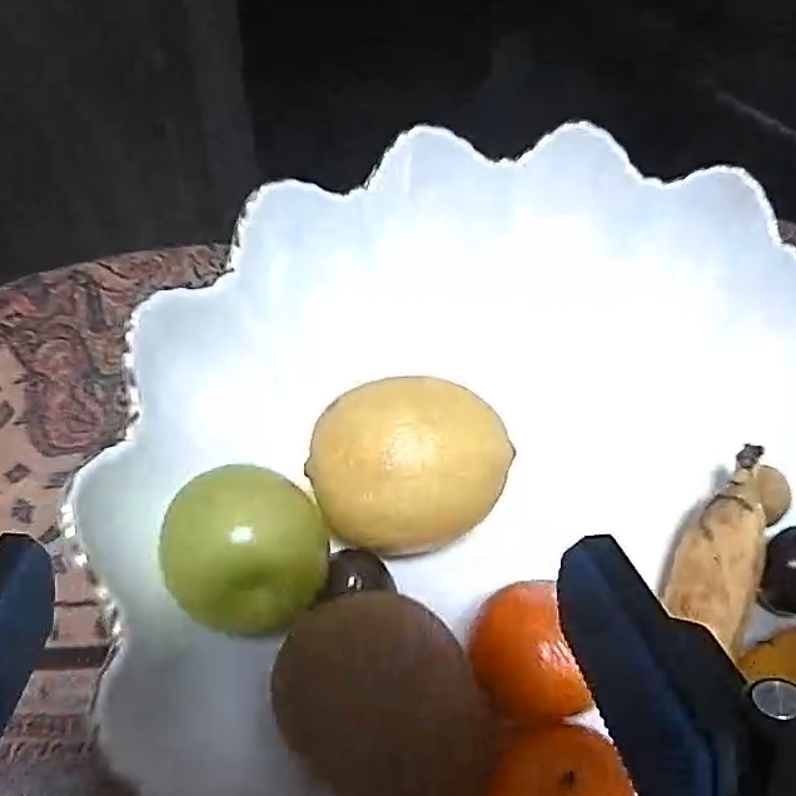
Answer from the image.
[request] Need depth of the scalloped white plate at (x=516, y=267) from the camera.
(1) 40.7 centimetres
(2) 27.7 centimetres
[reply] 2
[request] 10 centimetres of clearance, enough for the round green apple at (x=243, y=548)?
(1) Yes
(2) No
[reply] 1
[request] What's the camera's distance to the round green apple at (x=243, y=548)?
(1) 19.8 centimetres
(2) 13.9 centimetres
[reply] 1
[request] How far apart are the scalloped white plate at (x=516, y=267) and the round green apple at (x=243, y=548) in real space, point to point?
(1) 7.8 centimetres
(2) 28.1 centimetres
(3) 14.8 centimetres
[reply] 3
